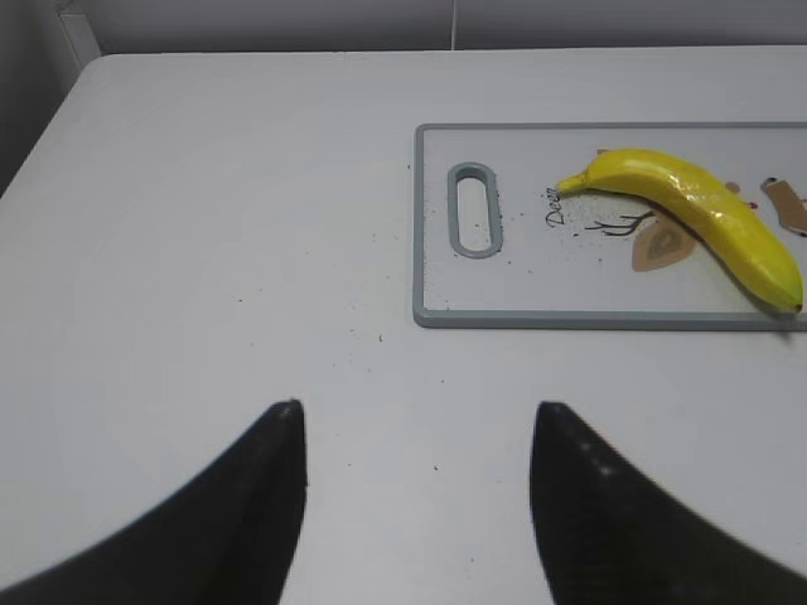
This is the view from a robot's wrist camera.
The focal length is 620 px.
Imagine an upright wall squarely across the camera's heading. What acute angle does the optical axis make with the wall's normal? about 51°
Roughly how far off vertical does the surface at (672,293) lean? about 89°
